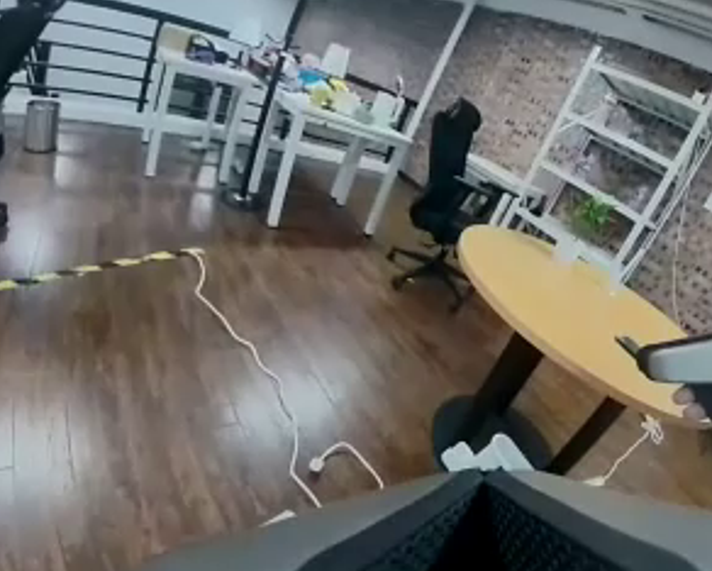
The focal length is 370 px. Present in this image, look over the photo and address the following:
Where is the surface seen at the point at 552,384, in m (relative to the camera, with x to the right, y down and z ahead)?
(1.012, 0.545, 1.721)

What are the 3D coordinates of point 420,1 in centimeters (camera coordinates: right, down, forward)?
(60.6, -378.4, 416.9)

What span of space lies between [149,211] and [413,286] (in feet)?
4.997

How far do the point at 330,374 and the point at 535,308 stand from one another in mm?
890

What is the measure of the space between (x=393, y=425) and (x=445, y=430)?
19.1 centimetres

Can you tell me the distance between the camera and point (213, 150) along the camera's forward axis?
9.904 ft

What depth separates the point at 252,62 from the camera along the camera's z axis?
281.1 cm

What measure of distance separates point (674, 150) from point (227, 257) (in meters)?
3.147

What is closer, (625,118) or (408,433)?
(408,433)

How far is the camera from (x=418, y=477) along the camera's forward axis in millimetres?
1139

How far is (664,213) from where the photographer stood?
81.82 inches

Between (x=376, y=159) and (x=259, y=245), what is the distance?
268.5 centimetres

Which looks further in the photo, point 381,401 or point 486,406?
point 381,401

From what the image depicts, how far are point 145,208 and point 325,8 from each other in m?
6.065

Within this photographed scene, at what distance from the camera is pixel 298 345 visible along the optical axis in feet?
4.990

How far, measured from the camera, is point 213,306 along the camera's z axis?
1.550 m

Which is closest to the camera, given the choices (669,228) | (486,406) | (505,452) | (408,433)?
(505,452)

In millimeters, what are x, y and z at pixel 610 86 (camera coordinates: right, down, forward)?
(1962, -1686, 2276)

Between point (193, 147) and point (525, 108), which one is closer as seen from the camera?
point (193, 147)

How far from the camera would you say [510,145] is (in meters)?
3.323

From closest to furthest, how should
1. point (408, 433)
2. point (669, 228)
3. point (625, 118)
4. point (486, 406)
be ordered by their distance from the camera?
point (486, 406)
point (408, 433)
point (669, 228)
point (625, 118)

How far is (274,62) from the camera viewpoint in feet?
8.700

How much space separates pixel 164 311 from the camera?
4.701 feet
